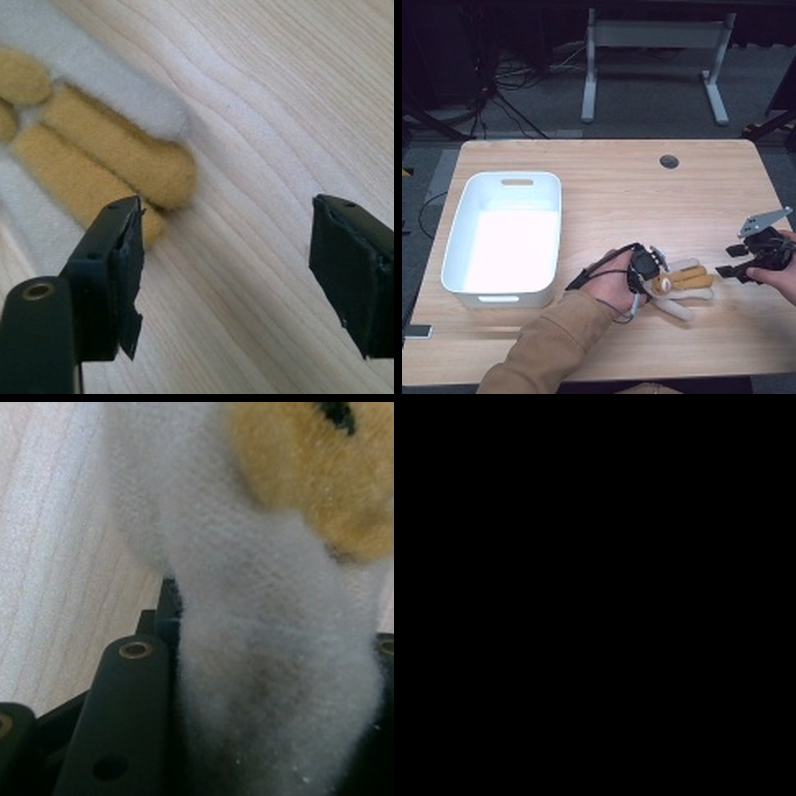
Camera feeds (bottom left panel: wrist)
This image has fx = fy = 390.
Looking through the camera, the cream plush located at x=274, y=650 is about 0.067 metres away.
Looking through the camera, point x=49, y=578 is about 0.112 metres away.
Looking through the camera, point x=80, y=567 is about 0.112 metres away.
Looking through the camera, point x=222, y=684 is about 0.069 metres away.
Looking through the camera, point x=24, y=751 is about 0.060 metres away.
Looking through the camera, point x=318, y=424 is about 0.081 metres away.
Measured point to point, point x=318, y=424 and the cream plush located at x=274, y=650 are 0.049 metres apart.
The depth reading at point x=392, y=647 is 0.079 metres.
